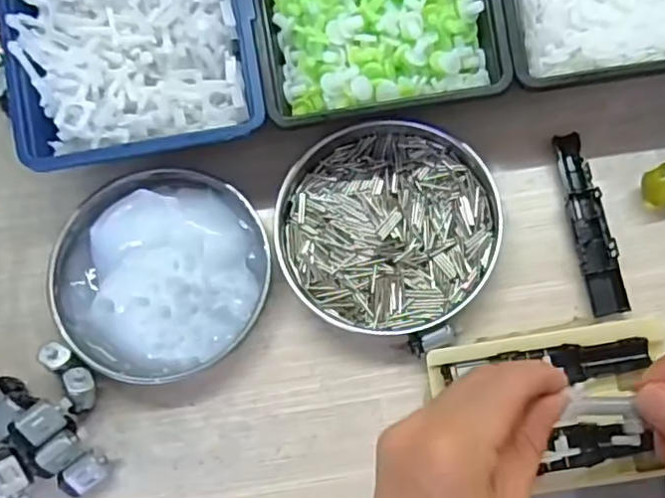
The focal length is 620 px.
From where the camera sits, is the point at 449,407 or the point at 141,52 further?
the point at 141,52

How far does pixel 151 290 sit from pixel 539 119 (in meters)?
0.274

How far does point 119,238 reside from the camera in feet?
1.308

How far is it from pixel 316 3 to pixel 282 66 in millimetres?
41

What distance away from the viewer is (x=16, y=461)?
363mm

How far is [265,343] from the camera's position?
0.396 meters

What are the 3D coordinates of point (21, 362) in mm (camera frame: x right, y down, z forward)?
(-192, 73, 408)

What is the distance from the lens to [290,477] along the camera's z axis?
365mm

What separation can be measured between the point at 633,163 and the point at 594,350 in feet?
0.432

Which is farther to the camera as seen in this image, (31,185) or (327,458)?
(31,185)

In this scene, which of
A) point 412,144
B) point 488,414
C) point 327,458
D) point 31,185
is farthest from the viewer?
point 31,185

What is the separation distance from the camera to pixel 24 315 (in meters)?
0.421

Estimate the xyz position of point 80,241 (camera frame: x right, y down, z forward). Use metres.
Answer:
(-0.157, -0.003, 0.418)

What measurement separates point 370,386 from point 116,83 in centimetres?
23.5

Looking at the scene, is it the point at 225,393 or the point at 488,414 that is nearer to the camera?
the point at 488,414

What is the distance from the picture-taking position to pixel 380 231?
15.50 inches

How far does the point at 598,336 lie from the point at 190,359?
0.786ft

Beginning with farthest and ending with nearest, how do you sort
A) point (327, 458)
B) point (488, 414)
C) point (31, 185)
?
point (31, 185)
point (327, 458)
point (488, 414)

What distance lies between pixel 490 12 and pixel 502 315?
0.181 metres

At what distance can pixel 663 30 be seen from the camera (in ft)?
1.186

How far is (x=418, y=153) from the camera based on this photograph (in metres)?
0.403

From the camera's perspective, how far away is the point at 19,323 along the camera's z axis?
0.419 metres

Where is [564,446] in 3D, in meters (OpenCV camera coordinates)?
(0.131, 0.112, 0.328)
